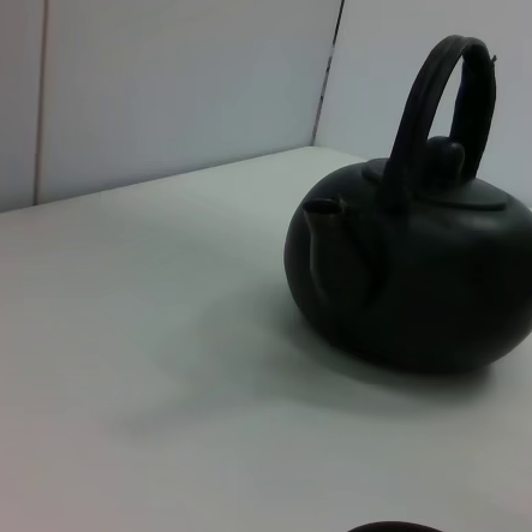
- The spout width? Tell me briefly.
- 2.0 centimetres wide.
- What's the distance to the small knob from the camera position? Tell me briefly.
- 35.1 centimetres, roughly.
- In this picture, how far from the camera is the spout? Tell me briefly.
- Depth: 30.3 centimetres.
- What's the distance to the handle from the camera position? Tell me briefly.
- Around 31.8 centimetres.
